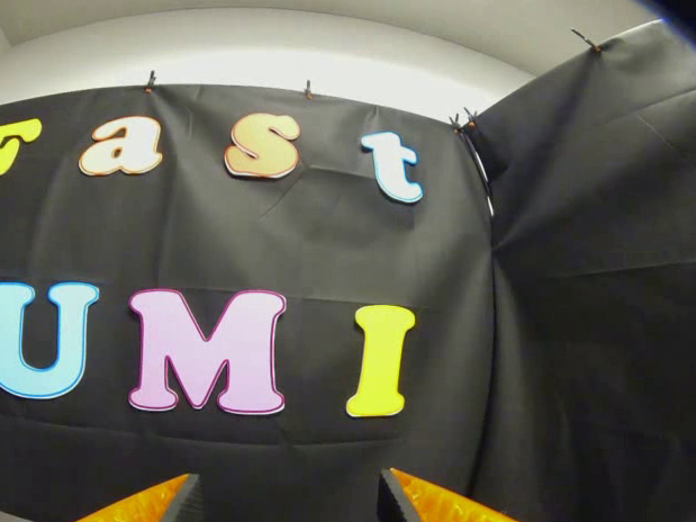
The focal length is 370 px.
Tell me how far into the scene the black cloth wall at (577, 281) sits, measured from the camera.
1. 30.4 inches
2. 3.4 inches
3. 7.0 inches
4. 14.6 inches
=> 1.
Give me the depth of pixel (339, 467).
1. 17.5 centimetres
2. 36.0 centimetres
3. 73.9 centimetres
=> 3.
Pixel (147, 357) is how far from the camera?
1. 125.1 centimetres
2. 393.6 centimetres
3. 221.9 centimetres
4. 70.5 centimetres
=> 4.
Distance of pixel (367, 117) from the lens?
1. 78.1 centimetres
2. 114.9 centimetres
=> 2.
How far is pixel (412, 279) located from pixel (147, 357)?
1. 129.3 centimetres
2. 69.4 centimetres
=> 2.
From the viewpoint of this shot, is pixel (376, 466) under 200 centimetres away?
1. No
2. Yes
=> 2.
